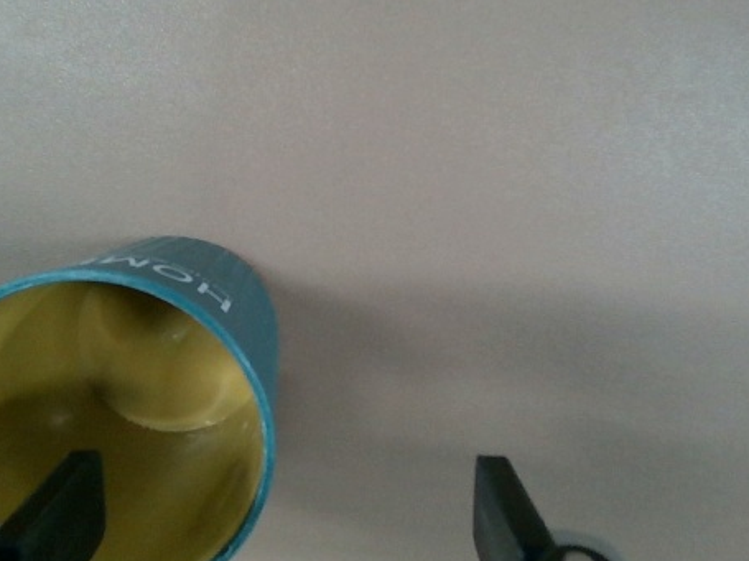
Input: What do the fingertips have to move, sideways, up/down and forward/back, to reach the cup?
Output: left 6.5 cm, up 0.8 cm and forward 7.6 cm
